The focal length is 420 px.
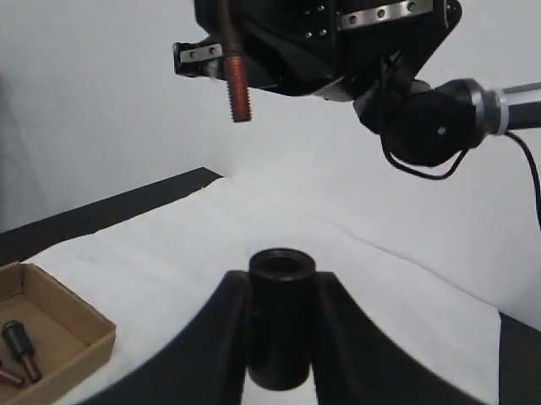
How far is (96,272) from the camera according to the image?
54.7cm

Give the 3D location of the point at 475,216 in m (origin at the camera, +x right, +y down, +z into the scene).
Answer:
(0.338, 0.053, 0.696)

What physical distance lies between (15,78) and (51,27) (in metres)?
0.23

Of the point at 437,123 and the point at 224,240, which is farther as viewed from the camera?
the point at 224,240

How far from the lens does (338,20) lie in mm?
218

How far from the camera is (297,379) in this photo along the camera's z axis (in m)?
0.11

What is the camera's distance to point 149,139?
1.01 metres

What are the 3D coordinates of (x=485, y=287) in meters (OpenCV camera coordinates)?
(0.368, 0.177, 0.723)

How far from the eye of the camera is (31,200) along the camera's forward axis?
4.338ft

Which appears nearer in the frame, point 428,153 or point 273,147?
point 428,153

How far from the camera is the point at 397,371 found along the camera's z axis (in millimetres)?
70

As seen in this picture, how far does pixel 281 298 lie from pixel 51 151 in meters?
1.28

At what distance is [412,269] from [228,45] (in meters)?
0.68

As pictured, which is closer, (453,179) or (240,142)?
(453,179)

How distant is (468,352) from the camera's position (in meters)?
0.59

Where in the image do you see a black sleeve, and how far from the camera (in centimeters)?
(281, 337), 10.5 centimeters

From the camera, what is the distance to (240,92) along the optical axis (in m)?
0.18

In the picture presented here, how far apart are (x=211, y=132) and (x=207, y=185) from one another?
119 mm
